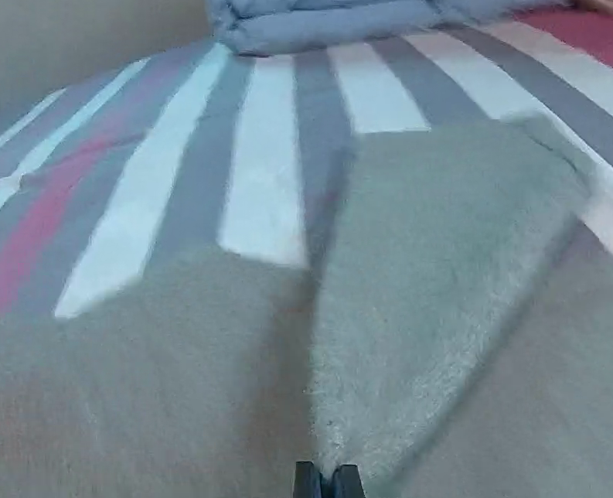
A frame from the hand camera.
Find the depth of the point at (18, 367). Measure in inches. Return JSON. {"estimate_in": 10.7}
depth from camera for the point at (263, 298)
Measure in inches. Return JSON. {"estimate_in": 10.3}
So how far is the point at (263, 298) from the point at (570, 367), in inches? Return JSON. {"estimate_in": 5.4}
Please verify whether the lens is less than 5 inches from the point at (570, 367). Return JSON. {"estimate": false}
